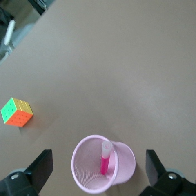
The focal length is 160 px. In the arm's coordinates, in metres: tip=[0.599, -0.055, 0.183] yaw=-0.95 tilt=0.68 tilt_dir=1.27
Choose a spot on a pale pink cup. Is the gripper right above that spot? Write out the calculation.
Pale pink cup: pixel (122, 168)
Where the gripper would land: (145, 164)
Offset right in the picture ~ -0.040 m
Offset up in the picture ~ -0.005 m
Picture right, in the arm's axes = (cos(yaw), sin(yaw)) = (cos(-0.95), sin(-0.95)) = (0.582, -0.813)
Picture up, in the arm's axes = (-sin(yaw), cos(yaw)) = (0.813, 0.582)
Move = offset right * picture right + offset up * picture up = -0.040 * (0.582, -0.813) + (-0.005) * (0.813, 0.582) = (-0.027, 0.030) m
Goal = tip + move = (0.599, -0.055) + (-0.027, 0.030) = (0.572, -0.025) m
Length of the move = sqrt((-0.027)**2 + 0.030**2) = 0.040 m
Lined up (within 0.02 m)? 0.040 >= 0.02, so no
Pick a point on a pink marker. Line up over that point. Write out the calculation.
Pink marker: pixel (105, 158)
Where the gripper would land: (145, 164)
Offset right in the picture ~ -0.043 m
Offset up in the picture ~ 0.009 m
Picture right, in the arm's axes = (cos(yaw), sin(yaw)) = (cos(-0.95), sin(-0.95)) = (0.582, -0.813)
Picture up, in the arm's axes = (-sin(yaw), cos(yaw)) = (0.813, 0.582)
Move = offset right * picture right + offset up * picture up = -0.043 * (0.582, -0.813) + 0.009 * (0.813, 0.582) = (-0.018, 0.040) m
Goal = tip + move = (0.599, -0.055) + (-0.018, 0.040) = (0.581, -0.015) m
Length of the move = sqrt((-0.018)**2 + 0.040**2) = 0.044 m
Lined up already (within 0.02 m)? 0.044 >= 0.02, so no
